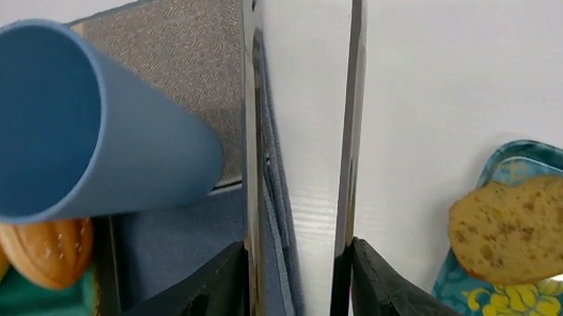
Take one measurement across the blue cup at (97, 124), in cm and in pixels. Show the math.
Real size ≈ 7.4 cm
Edge pixels: (97, 51), (97, 216)
Size in pixels = 216 - 51 = 165 px
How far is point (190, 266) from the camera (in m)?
0.282
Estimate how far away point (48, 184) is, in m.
0.214
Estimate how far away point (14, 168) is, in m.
0.201
